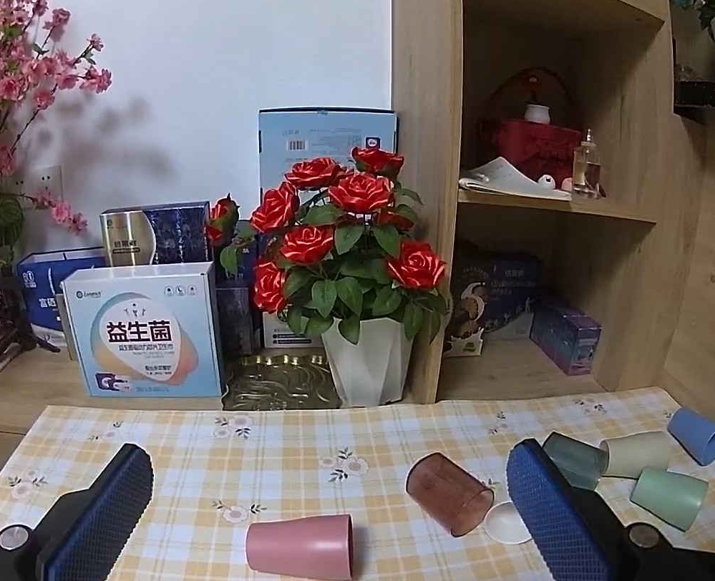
What's the distance from my viewpoint to the surface at (74, 265)? [inches] Tell me briefly. -> 32.6 in or so.
Where in the image can you see a printed box? -> (148, 340)
I need to know: is the pink cup at (300, 546) over 10 in from the camera? Yes or no? -> Yes.
